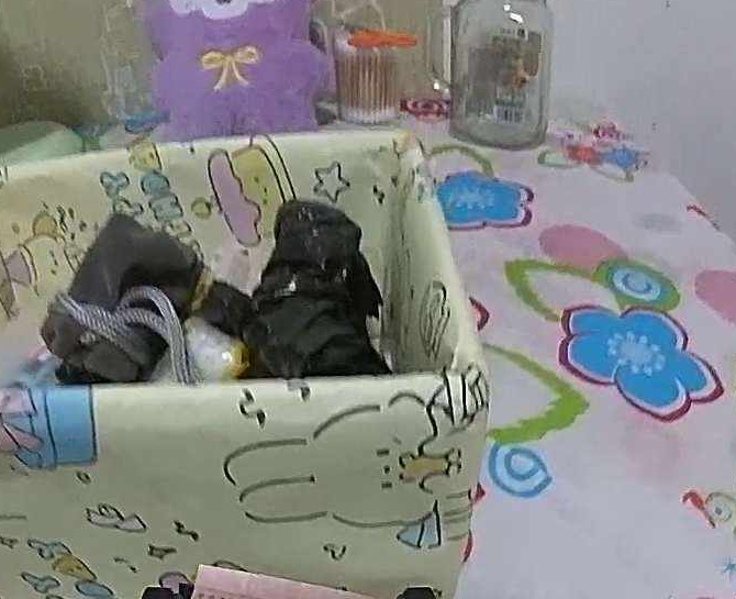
Input: What is the depth value of the pale yellow fabric storage box seen at (116, 498), in centimetres?
Output: The pale yellow fabric storage box seen at (116, 498) sits about 14.4cm away.
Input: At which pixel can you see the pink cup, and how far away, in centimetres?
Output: I can't find the pink cup in this picture.
